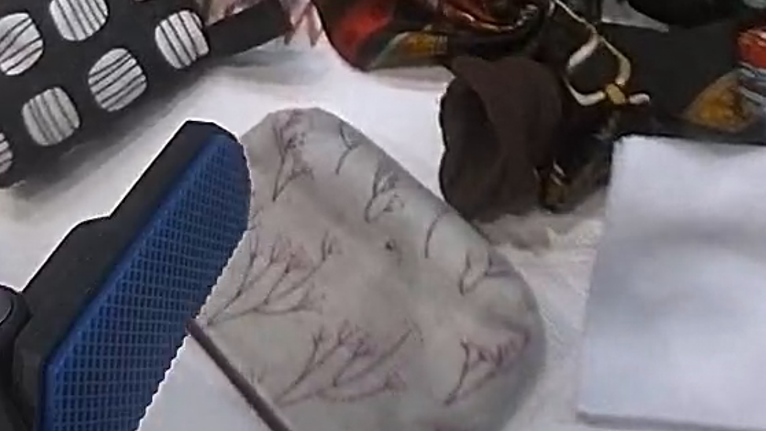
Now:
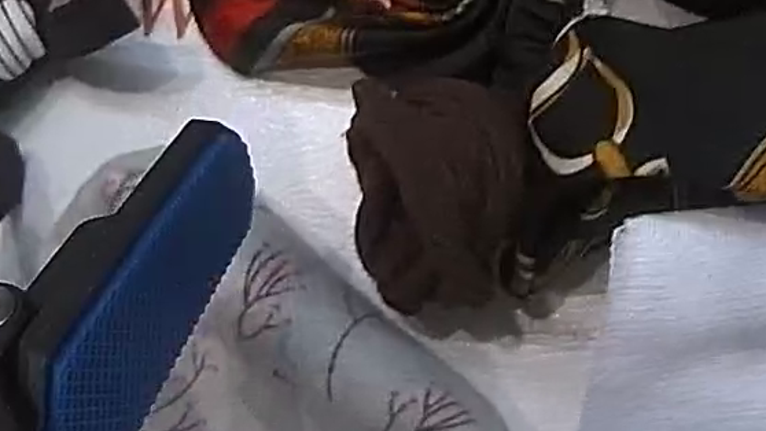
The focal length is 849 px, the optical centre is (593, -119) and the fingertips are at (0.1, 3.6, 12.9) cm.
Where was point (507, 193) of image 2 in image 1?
[551, 123]
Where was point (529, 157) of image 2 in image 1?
[564, 98]
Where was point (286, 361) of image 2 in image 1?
[397, 234]
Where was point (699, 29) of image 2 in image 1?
[670, 32]
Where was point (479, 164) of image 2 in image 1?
[535, 104]
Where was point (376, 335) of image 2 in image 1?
[456, 221]
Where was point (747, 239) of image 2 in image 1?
[700, 159]
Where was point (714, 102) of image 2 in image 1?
[677, 66]
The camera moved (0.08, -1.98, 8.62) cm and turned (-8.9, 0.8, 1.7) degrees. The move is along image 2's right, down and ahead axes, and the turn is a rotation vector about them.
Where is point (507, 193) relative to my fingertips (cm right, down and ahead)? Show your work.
Match in image 1: (551, 123)
Lens distortion: large, but it mostly cancels out here
Corrected for the turn = (551, 123) rotated by (8.9, -0.8, -1.7) degrees = (546, -13)
Disparity in y = -13 − 193 = -206 px
Pixels from centre = -13 − (-119) = 106 px
Depth = (focal length × move down − pixels from centre × move ahead) ÷ disparity = (849 × (-1.98) − 106 × 8.62) ÷ (-206) = (-1681.02 − 913.72) ÷ (-206) = -2594.74 ÷ (-206) = 12.6 cm
Right of the camera ≈ -1.3 cm
Down from the camera ≈ 4.9 cm
From the fingertips = (right, down, depth) − fingertips = (-1.3, 4.9, 12.6) − (0.1, 3.6, 12.9) = (-1.4, 1.3, -0.3) cm
Between the fingers? maybe
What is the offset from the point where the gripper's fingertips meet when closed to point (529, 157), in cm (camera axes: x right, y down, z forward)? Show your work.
Match in image 1: (564, 98)
Lens distortion: small
Corrected for the turn = (564, 98) rotated by (8.9, -0.8, -1.7) degrees = (557, -37)
Disparity in y = -37 − 157 = -194 px
Pixels from centre = -37 − (-119) = 82 px
Depth = (focal length × move down − pixels from centre × move ahead) ÷ disparity = (849 × (-1.98) − 82 × 8.62) ÷ (-194) = (-1681.02 − 706.84) ÷ (-194) = -2387.86 ÷ (-194) = 12.3 cm
Right of the camera ≈ -1.0 cm
Down from the camera ≈ 4.2 cm
From the fingertips = (right, down, depth) − fingertips = (-1.0, 4.2, 12.3) − (0.1, 3.6, 12.9) = (-1.1, 0.6, -0.6) cm
Between the fingers? yes
